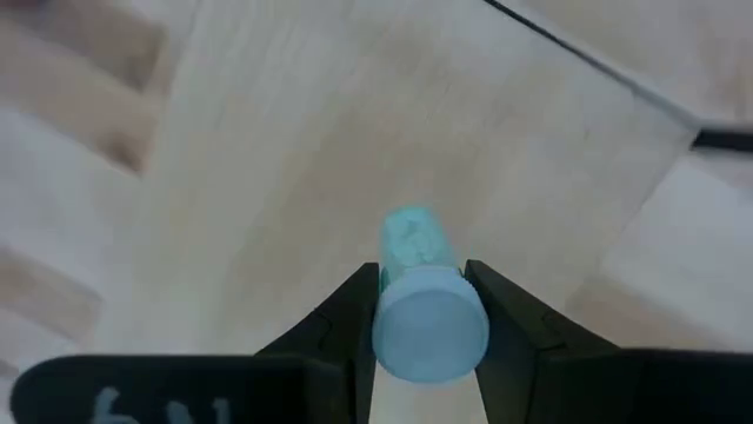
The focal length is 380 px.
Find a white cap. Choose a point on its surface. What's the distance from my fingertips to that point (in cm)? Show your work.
Where the fingertips would meet: pixel (416, 278), depth ≈ 10.9 cm
White cap: pixel (430, 336), depth ≈ 8.1 cm
Forward = object depth - fingertip depth = 8.1 - 10.9 = -2.8 cm
Right of the fingertips ≈ 0.0 cm
Down from the fingertips ≈ 0.7 cm
Distance = sqrt(forward^2 + right^2 + down^2) = sqrt((-2.8)^2 + 0.0^2 + 0.7^2) = 2.9 cm
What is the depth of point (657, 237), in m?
0.204
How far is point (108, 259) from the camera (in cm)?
23.3
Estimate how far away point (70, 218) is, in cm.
22.8
